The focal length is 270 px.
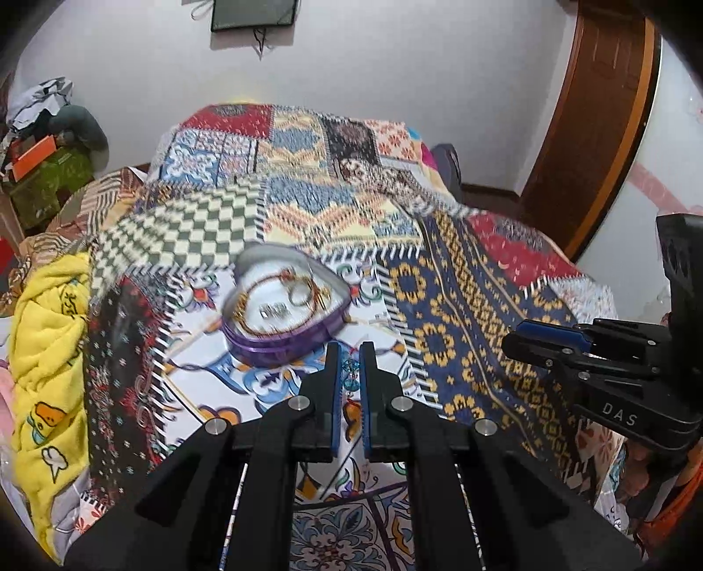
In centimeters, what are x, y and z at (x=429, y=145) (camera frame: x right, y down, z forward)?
(49.7, -88.8, 152.5)

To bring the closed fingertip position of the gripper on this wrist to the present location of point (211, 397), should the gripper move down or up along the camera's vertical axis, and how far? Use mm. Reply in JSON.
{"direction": "down", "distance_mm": 41}

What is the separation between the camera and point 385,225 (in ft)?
0.962

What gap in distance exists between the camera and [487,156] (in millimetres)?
1652

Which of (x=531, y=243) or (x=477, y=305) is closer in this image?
(x=477, y=305)

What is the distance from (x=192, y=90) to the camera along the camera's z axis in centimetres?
92.6

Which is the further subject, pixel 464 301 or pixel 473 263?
pixel 473 263

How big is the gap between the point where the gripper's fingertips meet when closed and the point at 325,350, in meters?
0.078

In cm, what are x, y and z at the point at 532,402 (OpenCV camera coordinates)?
(15.7, 10.5, 18.0)

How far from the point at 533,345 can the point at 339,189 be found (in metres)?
0.286

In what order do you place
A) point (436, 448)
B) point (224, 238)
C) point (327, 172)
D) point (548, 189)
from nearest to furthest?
1. point (436, 448)
2. point (224, 238)
3. point (327, 172)
4. point (548, 189)

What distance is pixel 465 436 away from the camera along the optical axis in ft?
0.214

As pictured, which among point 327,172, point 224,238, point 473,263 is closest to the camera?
point 224,238

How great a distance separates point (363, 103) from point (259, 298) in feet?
4.783

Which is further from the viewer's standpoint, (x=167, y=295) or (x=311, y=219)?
(x=311, y=219)

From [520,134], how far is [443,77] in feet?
2.664

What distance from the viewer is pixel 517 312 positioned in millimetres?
244

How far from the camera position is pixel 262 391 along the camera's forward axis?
164 millimetres

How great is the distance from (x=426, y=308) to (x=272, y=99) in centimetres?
139.1

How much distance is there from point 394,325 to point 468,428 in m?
0.163

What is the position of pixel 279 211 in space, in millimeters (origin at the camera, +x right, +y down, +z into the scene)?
(-79, -77, 279)

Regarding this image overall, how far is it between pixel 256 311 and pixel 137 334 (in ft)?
0.388

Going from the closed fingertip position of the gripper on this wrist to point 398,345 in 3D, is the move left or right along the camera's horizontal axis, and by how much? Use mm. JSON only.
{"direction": "right", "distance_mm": 37}

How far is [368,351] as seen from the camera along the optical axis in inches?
4.30

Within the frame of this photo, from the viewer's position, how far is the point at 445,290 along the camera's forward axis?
0.274 meters

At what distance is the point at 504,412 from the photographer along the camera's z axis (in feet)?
0.586

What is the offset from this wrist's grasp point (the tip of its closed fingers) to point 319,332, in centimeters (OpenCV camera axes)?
(-2.4, 0.1, 6.2)
